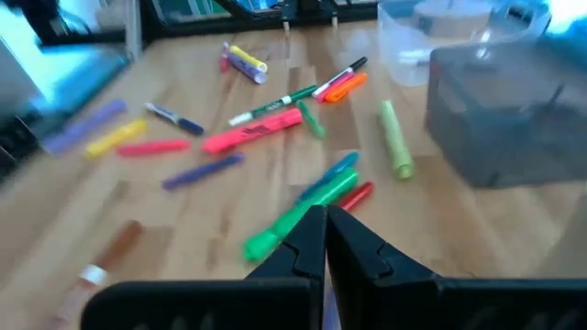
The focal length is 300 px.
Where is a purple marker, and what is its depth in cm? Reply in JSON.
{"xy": [200, 172], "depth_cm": 31.1}
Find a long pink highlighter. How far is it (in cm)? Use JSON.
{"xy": [278, 122], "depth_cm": 35.6}
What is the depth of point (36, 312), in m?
0.217
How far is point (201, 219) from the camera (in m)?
0.270
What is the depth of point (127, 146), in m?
0.359
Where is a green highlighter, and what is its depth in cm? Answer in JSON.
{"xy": [261, 243], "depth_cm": 22.9}
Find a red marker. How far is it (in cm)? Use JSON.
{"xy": [359, 192], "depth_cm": 26.7}
